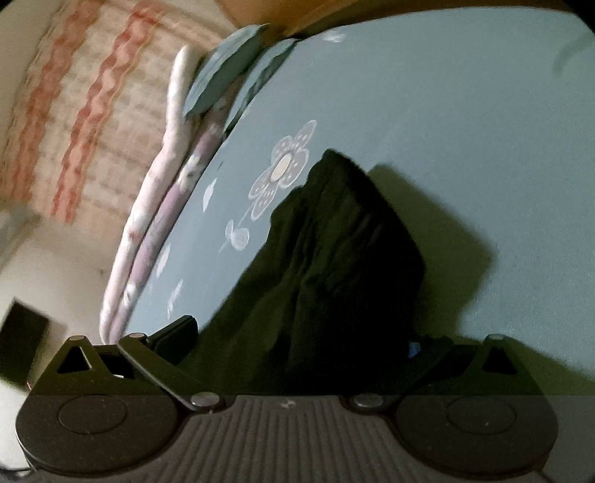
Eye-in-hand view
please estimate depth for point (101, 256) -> about 269.5 cm
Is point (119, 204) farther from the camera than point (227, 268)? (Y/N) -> Y
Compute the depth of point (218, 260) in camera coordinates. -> about 39.8 cm
